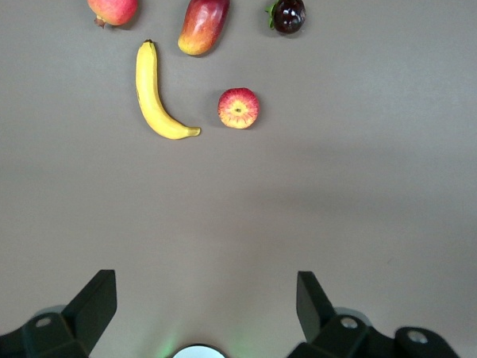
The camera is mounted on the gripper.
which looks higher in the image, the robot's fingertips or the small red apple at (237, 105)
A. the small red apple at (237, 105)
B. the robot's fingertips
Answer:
A
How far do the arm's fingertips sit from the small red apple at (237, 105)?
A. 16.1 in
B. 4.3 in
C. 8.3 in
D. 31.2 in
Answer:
A
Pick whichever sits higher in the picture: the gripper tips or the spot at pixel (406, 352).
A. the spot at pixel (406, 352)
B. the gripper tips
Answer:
B
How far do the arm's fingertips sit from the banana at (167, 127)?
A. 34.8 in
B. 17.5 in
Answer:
B
